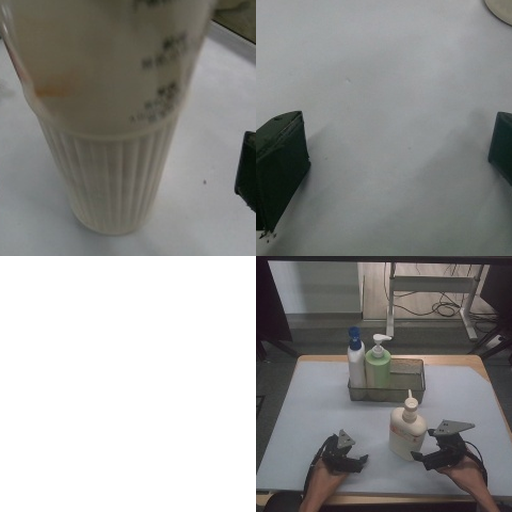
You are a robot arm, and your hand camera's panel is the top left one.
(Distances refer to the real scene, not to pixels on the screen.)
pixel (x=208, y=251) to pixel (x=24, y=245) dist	11 cm
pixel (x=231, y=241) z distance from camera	17 cm
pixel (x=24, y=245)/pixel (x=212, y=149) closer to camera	pixel (x=24, y=245)
